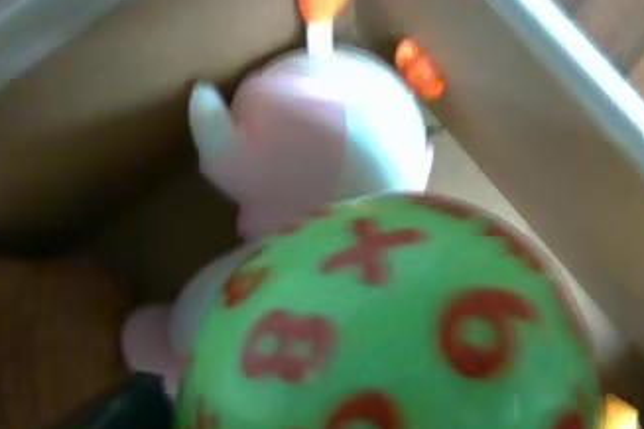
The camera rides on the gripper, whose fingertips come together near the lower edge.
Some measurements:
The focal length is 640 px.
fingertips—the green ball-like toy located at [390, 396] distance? roughly 2.5 centimetres
